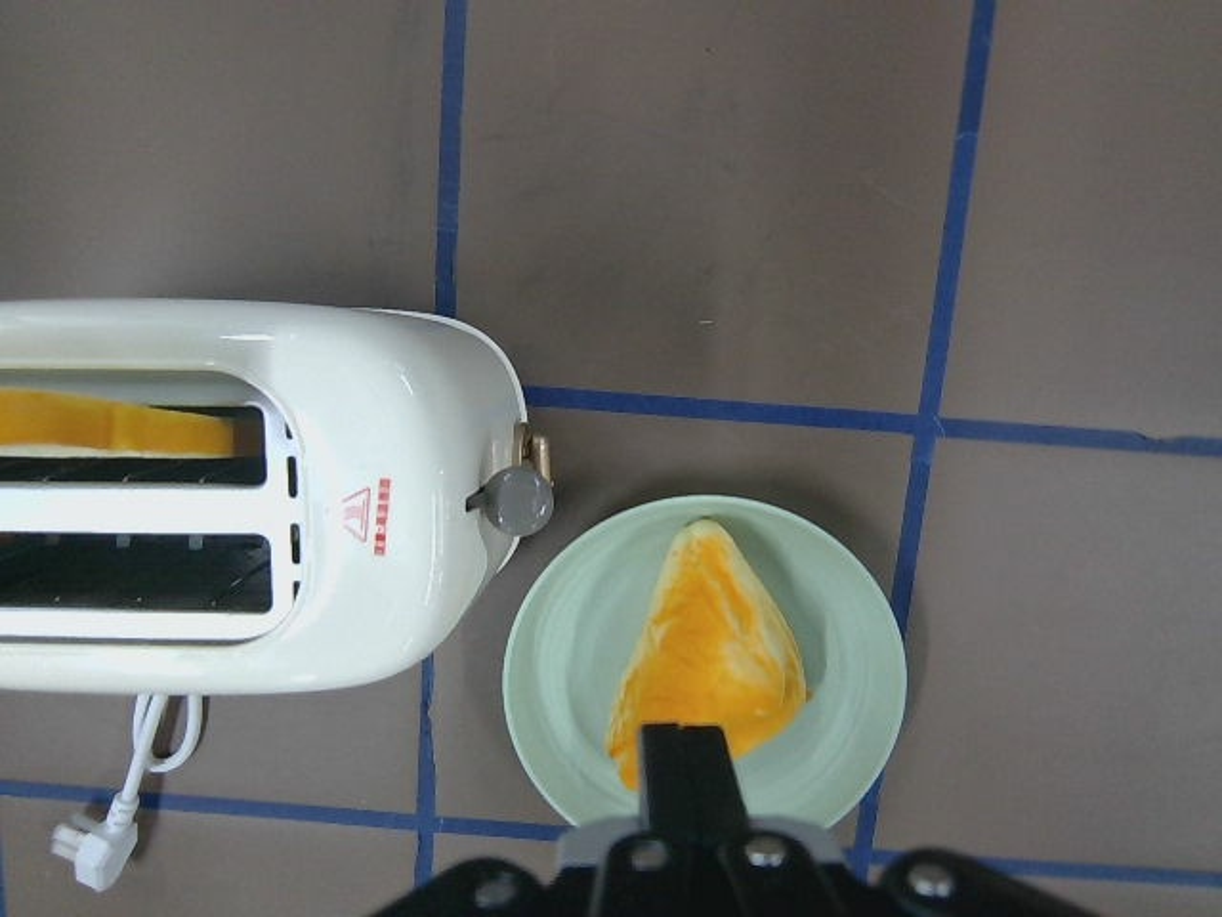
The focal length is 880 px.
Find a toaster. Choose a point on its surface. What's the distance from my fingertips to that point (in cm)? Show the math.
Where the fingertips would meet: pixel (682, 784), depth ≈ 16.0 cm
Toaster: pixel (308, 562), depth ≈ 28.5 cm
Ahead = object depth − fingertip depth = 28.5 − 16.0 = 12.5 cm
Right of the fingertips ≈ -11.2 cm
Down from the fingertips ≈ -2.4 cm
Distance = √(ahead² + right² + down²) = √(12.5² + (-11.2)² + (-2.4)²) = 17.0 cm
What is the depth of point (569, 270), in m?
0.43
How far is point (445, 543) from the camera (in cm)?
28.2
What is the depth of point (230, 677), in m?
0.29
